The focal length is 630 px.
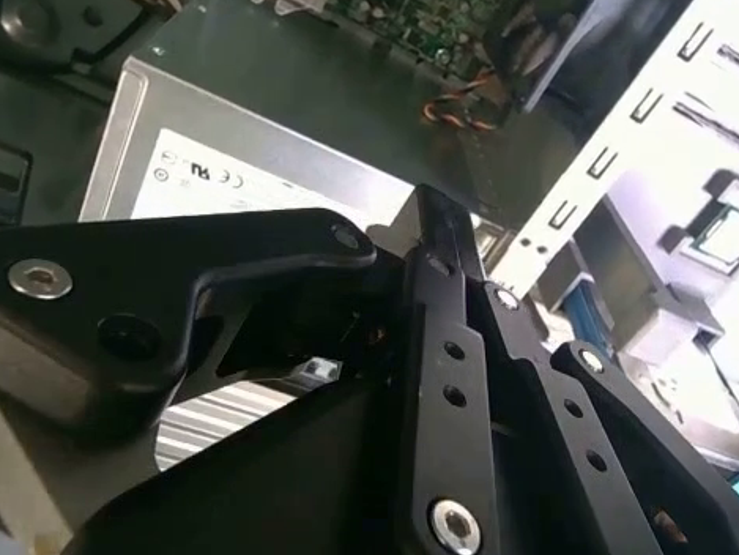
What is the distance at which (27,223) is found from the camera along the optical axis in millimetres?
250

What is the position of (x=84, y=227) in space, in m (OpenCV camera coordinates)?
(-0.038, -0.007, 0.085)

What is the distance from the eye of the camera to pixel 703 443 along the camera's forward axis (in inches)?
12.57

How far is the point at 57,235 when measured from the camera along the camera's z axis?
0.082 m

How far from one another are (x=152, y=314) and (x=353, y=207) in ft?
0.496

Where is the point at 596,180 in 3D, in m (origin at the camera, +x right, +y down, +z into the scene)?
(0.075, -0.032, 0.199)

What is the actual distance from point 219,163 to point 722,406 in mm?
317

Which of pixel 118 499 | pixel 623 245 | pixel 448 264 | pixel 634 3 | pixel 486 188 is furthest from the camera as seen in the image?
pixel 623 245

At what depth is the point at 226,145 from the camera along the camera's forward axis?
21.0 cm

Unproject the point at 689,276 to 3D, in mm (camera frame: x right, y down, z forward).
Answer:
(225, 0, 424)

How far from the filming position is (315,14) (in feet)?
1.050

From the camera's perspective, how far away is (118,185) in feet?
0.717

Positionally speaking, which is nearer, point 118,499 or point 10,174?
point 118,499

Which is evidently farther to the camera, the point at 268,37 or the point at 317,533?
the point at 268,37

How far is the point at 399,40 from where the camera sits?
0.326 meters

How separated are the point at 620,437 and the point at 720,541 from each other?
0.022m

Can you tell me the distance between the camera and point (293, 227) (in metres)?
0.105

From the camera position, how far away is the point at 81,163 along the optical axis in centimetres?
31.3

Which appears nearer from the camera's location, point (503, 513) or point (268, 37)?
point (503, 513)

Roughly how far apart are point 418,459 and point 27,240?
0.054m

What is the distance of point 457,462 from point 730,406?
36.0 cm

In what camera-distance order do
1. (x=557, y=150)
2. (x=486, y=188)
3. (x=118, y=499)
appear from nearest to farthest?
1. (x=118, y=499)
2. (x=557, y=150)
3. (x=486, y=188)

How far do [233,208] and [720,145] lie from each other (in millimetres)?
304
